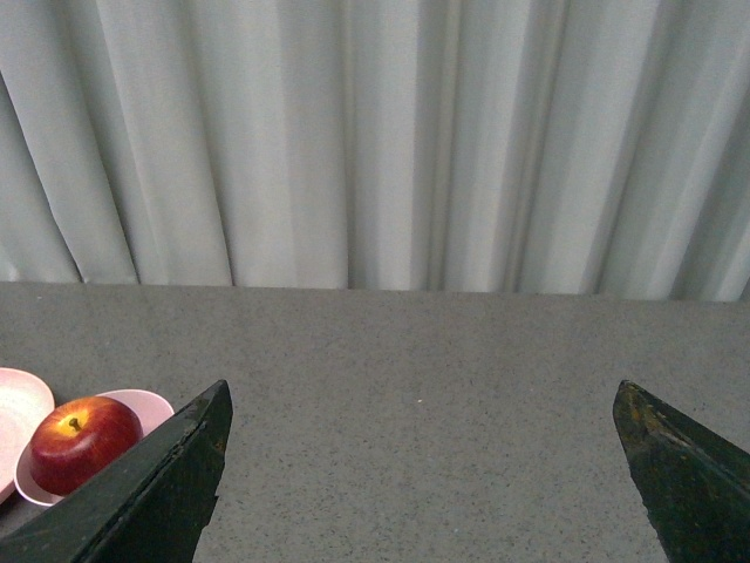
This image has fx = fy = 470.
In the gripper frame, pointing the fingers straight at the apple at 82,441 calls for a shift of 23.0 cm left and 20.6 cm down.
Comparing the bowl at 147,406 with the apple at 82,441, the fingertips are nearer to the apple.
